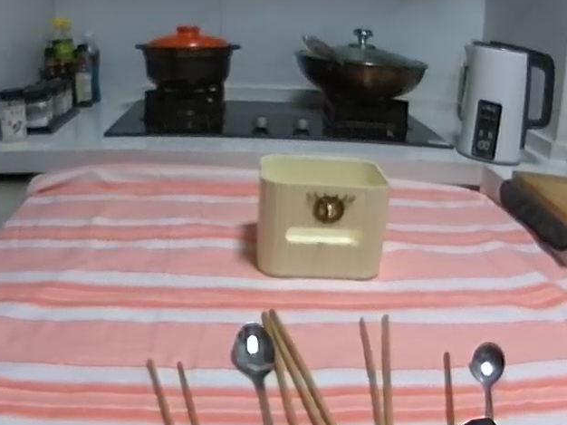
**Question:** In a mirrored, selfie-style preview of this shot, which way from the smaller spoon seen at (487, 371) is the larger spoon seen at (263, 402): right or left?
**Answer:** right

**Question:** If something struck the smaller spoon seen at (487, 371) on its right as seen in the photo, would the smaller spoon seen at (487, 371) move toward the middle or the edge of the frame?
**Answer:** the middle

